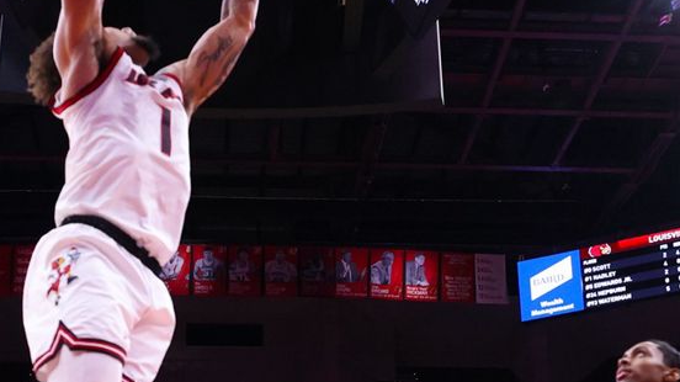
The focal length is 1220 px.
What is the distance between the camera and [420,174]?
20129mm

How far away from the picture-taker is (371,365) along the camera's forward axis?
71.1ft

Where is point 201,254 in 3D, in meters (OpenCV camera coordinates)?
(-2.38, 1.09, 20.93)

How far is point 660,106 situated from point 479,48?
304cm

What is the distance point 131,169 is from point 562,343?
19.5m

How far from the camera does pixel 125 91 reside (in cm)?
320

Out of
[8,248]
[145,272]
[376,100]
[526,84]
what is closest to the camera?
[145,272]

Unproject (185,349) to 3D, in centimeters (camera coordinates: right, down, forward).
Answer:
(-267, 273, 2106)

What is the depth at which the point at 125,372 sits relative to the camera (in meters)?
2.97

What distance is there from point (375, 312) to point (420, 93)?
14465 mm

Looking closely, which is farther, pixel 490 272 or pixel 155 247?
pixel 490 272

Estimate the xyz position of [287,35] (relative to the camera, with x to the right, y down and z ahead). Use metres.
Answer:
(-0.34, -1.00, 7.79)

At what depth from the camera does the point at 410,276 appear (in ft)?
71.0

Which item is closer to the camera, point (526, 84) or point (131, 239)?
point (131, 239)

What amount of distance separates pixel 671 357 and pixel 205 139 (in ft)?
47.3

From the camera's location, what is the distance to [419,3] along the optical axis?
6.90 metres

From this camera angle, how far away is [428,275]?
21.7 meters

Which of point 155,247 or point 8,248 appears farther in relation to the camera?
point 8,248

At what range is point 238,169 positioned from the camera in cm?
1961

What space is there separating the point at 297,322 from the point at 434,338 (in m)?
2.47

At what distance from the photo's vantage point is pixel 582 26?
1452cm

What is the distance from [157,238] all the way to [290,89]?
15.3 feet

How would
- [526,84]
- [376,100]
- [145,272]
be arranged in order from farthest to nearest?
[526,84]
[376,100]
[145,272]
